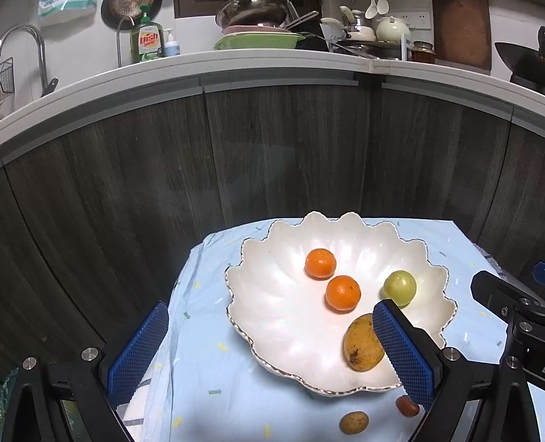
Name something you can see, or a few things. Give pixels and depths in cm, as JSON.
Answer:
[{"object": "yellow-brown mango", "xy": [362, 343], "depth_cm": 22.8}, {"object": "small brown fruit", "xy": [353, 421], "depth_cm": 17.3}, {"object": "white scalloped bowl", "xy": [273, 312], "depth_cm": 30.9}]

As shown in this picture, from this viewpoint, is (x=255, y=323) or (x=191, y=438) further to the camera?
(x=255, y=323)

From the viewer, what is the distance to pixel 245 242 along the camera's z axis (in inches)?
13.30

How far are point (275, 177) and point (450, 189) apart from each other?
412 mm

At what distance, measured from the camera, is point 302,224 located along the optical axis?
390 mm

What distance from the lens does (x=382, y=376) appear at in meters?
0.205

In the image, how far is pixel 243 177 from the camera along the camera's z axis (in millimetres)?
510

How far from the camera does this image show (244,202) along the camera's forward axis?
1.771 ft

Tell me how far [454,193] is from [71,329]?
0.963 meters

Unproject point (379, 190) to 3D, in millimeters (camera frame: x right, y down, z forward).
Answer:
(308, -89, 679)

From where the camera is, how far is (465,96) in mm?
358

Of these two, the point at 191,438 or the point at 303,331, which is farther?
the point at 303,331

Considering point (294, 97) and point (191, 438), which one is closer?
point (191, 438)

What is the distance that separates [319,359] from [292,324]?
6.0 centimetres

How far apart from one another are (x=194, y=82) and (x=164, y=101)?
62mm

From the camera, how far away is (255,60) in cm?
38.8

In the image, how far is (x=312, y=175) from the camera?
608 millimetres

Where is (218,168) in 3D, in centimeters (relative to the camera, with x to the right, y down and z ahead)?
(-10.4, -10.2, 47.3)
